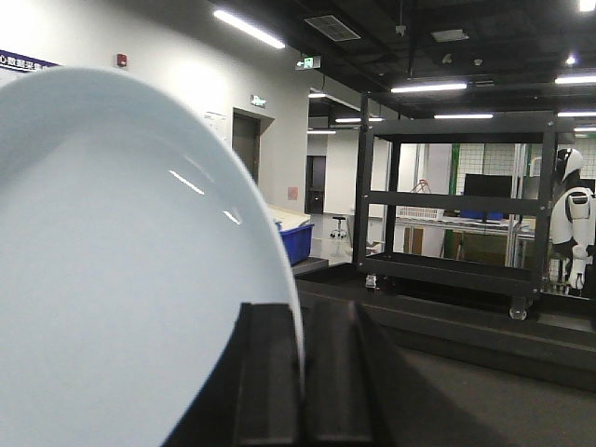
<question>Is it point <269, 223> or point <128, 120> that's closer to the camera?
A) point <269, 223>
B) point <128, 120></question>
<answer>A</answer>
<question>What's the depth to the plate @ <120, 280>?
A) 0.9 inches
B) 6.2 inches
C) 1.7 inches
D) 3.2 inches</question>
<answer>B</answer>
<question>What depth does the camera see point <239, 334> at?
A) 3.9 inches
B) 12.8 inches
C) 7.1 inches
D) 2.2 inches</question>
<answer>A</answer>
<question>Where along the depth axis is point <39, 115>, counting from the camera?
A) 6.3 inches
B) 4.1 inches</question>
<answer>A</answer>
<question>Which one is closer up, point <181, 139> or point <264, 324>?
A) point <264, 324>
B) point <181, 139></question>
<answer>A</answer>
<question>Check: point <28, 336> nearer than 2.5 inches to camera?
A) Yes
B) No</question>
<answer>B</answer>
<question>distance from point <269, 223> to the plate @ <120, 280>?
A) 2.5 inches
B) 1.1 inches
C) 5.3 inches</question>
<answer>A</answer>
